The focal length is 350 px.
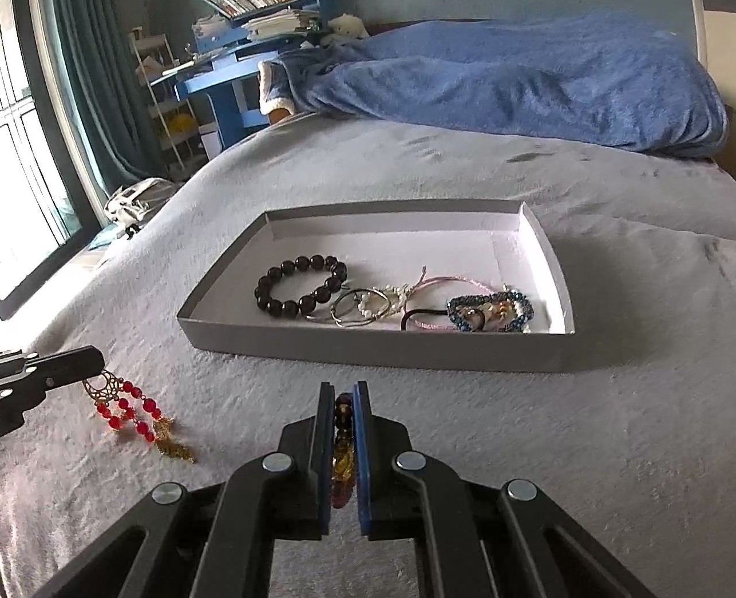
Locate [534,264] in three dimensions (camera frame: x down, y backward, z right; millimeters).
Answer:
(-32, -292, 151)

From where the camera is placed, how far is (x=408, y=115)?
85.9 cm

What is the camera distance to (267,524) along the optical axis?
0.060 meters

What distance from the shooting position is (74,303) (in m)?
0.342

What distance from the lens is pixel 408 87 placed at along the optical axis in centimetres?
84.3

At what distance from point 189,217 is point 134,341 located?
270mm

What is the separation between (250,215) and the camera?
478 millimetres

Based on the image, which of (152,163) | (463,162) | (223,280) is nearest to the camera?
(223,280)

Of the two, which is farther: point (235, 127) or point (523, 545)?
point (235, 127)

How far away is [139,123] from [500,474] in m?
2.250

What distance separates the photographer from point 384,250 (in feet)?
1.147

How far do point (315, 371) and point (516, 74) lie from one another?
911 mm

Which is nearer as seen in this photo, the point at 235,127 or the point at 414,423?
the point at 414,423

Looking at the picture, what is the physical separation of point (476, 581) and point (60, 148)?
2283 millimetres

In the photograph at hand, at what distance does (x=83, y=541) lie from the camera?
130mm

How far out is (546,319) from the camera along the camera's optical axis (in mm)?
246

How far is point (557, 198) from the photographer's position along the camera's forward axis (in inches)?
16.42

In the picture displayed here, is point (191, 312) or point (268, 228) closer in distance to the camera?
point (191, 312)

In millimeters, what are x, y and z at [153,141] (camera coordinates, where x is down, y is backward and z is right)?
(-955, -1657, -1249)

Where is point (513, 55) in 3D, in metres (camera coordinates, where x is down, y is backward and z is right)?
(-0.702, -0.778, 0.435)

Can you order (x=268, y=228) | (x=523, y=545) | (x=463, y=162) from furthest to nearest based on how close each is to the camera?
(x=463, y=162)
(x=268, y=228)
(x=523, y=545)

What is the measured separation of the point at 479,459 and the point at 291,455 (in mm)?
133

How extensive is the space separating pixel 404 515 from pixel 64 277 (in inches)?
77.94
